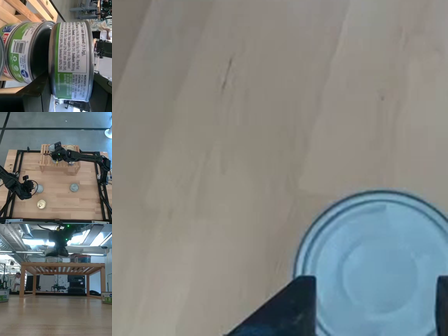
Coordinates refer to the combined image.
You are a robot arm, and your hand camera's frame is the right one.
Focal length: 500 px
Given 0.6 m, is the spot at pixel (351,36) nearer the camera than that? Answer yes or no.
Yes.
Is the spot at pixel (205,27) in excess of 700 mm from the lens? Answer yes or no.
No.
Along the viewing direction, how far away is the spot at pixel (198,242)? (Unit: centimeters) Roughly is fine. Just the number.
29
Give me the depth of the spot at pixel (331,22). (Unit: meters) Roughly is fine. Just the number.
0.32
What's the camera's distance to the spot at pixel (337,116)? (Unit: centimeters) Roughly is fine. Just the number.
30
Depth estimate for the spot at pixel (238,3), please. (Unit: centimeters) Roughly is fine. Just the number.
35
